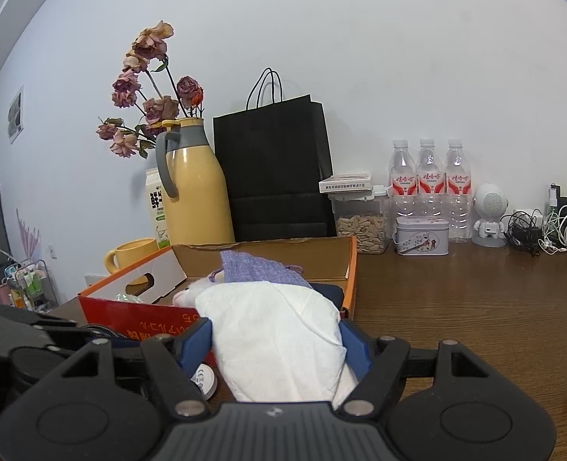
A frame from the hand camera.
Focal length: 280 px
- What is the distance between the camera and the tin @ (422, 236)? A rough figure will do. Answer in a sentence.
- From where the picture was taken, the tin @ (422, 236) is about 0.49 m away.
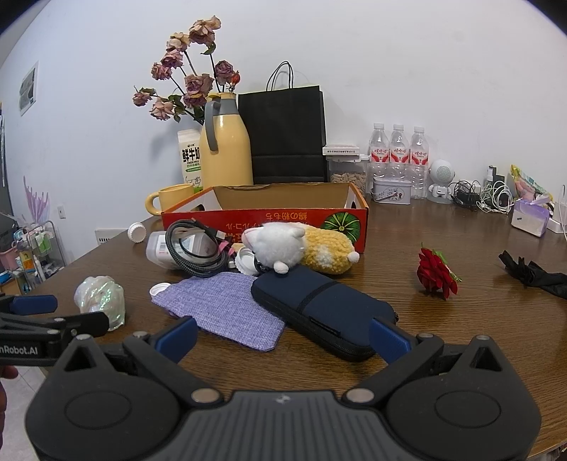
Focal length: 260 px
- What is the distance between the camera and pixel (174, 286)? A rough figure will do. Answer in a sentence.
- From where the picture was taken, pixel (174, 286) is about 0.28 m away.
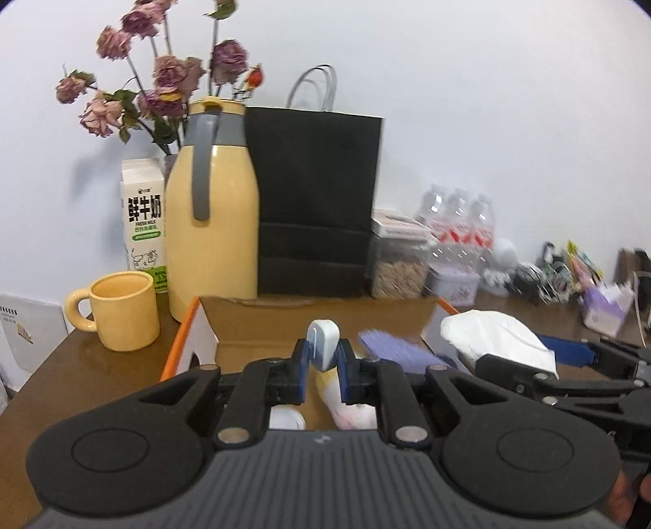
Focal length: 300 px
- What is the distance between the camera and pixel (210, 497)? A rough figure will do. Answer in a sentence.
- From where the picture was taken, pixel (210, 497) is about 0.04 m away.
